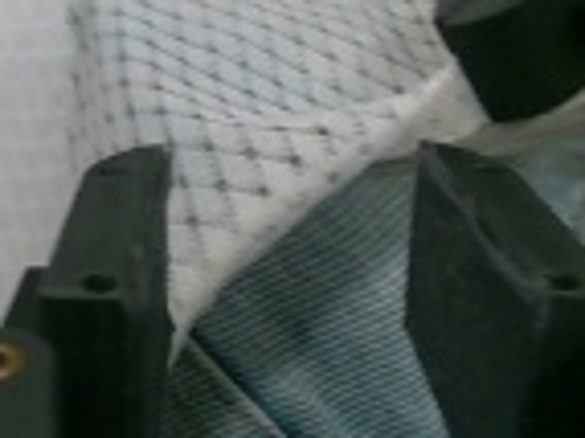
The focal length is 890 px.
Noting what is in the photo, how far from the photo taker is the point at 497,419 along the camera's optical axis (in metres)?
0.083

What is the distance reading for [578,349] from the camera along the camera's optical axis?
77mm

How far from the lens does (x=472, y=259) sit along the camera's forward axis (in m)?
0.089

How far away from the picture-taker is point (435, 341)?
0.324 feet

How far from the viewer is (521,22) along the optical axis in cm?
14.8

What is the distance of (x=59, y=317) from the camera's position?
7.3 centimetres

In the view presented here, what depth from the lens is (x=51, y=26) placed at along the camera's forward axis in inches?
13.76

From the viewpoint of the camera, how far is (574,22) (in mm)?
152

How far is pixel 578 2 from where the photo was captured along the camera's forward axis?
14.9cm

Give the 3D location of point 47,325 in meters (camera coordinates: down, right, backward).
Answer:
(0.009, -0.021, -0.073)

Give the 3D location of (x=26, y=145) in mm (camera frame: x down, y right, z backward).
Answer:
(-25, -91, -295)
